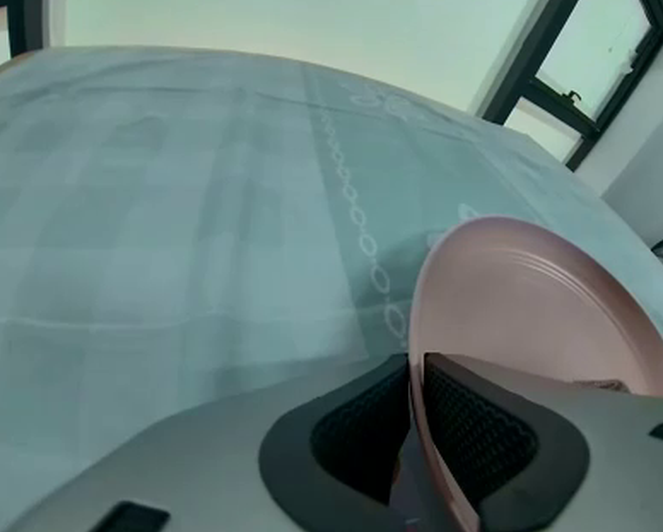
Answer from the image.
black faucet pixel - No black faucet visible
depth to the plate @ (556, 310) - 15.3 cm
